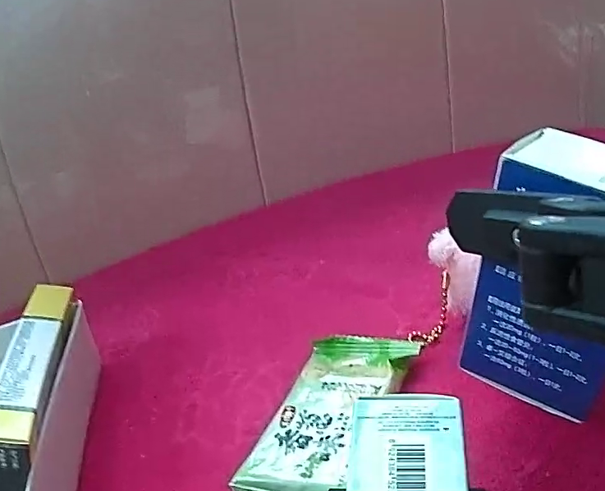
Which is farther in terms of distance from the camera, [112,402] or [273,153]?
[273,153]

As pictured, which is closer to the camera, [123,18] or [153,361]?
[153,361]

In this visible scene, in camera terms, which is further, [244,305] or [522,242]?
[244,305]

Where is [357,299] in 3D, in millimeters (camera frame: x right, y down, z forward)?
(29, 29, 268)

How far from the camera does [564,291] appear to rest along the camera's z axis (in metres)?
0.074

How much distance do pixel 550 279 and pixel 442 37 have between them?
0.429m

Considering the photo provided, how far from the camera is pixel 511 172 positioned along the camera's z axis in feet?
0.418

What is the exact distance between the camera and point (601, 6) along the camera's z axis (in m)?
0.488

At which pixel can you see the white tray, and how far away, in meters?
(75, 361), 0.214 meters

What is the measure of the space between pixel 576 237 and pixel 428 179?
0.367 metres

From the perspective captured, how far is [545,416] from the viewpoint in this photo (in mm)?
167

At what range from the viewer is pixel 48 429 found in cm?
16.3

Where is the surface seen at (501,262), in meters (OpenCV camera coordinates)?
(0.053, 0.003, 0.129)

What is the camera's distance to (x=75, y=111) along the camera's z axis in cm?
35.2

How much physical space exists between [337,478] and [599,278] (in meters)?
0.114

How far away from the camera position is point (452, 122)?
0.476 m

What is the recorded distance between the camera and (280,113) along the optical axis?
1.360 ft

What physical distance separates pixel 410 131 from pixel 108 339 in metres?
0.321
